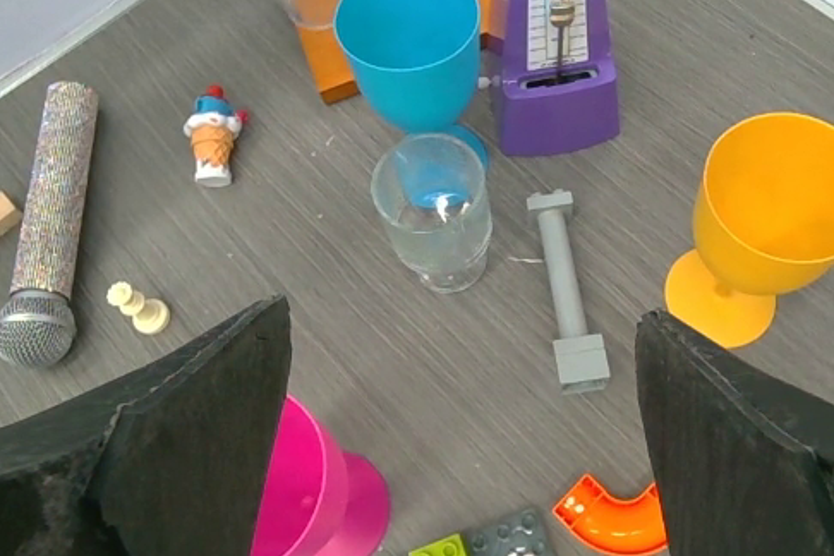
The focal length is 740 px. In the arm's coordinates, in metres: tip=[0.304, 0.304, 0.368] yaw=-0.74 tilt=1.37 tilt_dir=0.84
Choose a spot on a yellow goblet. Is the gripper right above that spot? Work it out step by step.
Yellow goblet: at (786, 203)
Spot straight below the gripper: (508, 524)
Error right in the image ≈ 0.167 m
Error up in the image ≈ 0.159 m
Image right, in the arm's axes = (cos(yaw), sin(yaw)) = (cos(-0.74), sin(-0.74)) = (0.738, -0.674)
Image up, in the arm's axes = (-sin(yaw), cos(yaw)) = (0.674, 0.738)
Move = error right × image right + error up × image up = 0.167 × (0.738, -0.674) + 0.159 × (0.674, 0.738) = (0.230, 0.005) m
Goal = tip + move = (0.304, 0.304) + (0.230, 0.005) = (0.534, 0.309) m
Distance to move = √(0.230² + 0.005²) = 0.230 m
Lined up (within 0.02 m)? 0.230 ≥ 0.02, so no
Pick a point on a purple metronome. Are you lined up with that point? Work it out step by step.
Purple metronome: at (549, 48)
Spot straight below the gripper: (508, 524)
Error right in the image ≈ 0.038 m
Error up in the image ≈ 0.292 m
Image right, in the arm's axes = (cos(yaw), sin(yaw)) = (cos(-0.74), sin(-0.74)) = (0.738, -0.674)
Image up, in the arm's axes = (-sin(yaw), cos(yaw)) = (0.674, 0.738)
Move = error right × image right + error up × image up = 0.038 × (0.738, -0.674) + 0.292 × (0.674, 0.738) = (0.225, 0.190) m
Goal = tip + move = (0.304, 0.304) + (0.225, 0.190) = (0.529, 0.494) m
Distance to move = √(0.225² + 0.190²) = 0.294 m
Lined up (within 0.02 m)? 0.294 ≥ 0.02, so no
